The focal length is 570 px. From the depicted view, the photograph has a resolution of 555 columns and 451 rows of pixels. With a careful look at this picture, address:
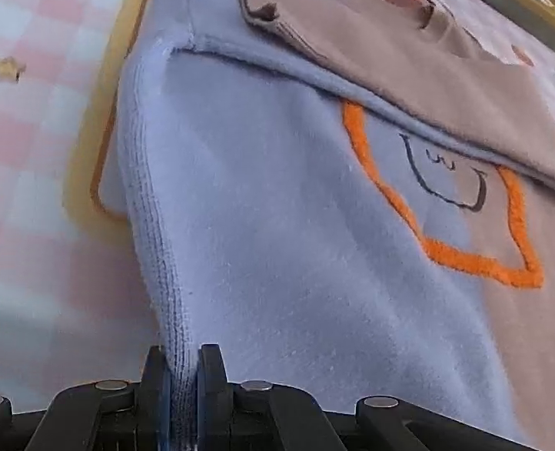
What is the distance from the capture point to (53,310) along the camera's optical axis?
0.585 feet

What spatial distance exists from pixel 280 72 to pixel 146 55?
0.261 feet

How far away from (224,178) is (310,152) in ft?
0.167

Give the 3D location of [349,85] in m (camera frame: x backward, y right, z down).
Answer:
(-0.312, 0.041, -0.077)

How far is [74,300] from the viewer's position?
0.604 feet

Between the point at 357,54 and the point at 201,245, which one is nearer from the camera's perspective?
the point at 201,245

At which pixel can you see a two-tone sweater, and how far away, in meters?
(311,244), 0.216 meters

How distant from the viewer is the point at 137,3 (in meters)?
0.309

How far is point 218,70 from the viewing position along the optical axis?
26.6 centimetres

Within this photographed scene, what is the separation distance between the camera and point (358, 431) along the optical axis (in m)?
0.093

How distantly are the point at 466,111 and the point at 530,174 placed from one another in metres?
0.064

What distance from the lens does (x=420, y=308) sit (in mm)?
225

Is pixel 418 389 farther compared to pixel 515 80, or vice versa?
pixel 515 80

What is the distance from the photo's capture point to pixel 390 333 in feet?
0.671

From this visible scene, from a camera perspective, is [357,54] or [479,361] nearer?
[479,361]

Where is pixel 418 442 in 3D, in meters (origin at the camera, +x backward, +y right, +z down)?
(-0.082, 0.022, 0.033)

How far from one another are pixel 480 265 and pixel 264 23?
0.567 feet

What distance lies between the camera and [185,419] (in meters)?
0.123
